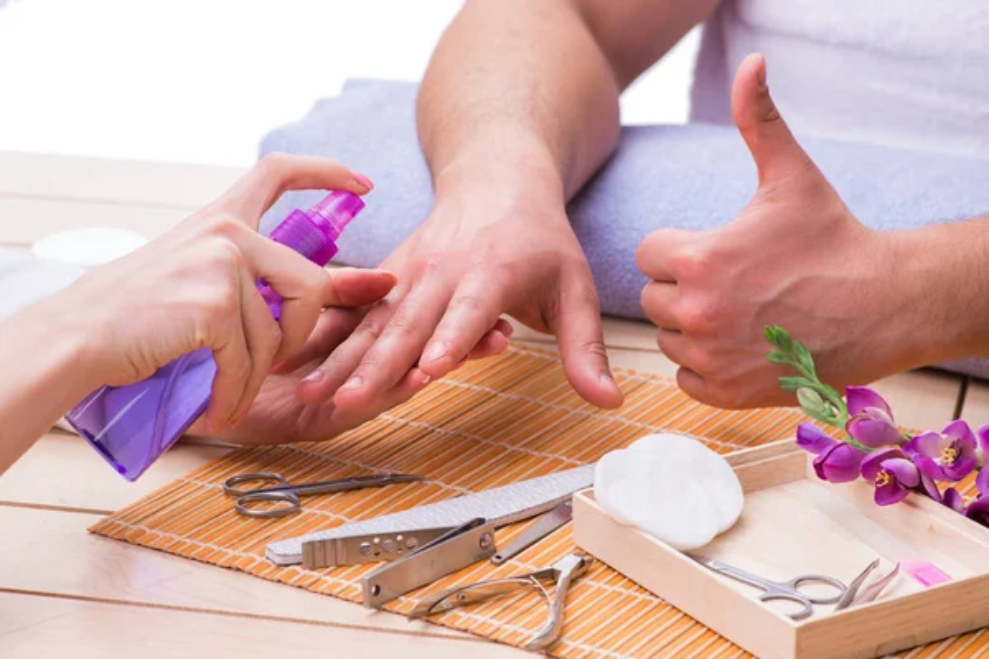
- the purple spray bottle range from camera: 92 cm
- the metal nail file at (437, 518) range from camera: 90 cm
- the small scissors at (299, 490) len: 9 cm
- physical length of the white object at (670, 490): 6 cm
- camera-to-small scissors at (299, 490) distance: 94 cm
- the purple spray bottle major axis length: 15 cm
- estimated depth of the white object at (670, 490): 87 cm
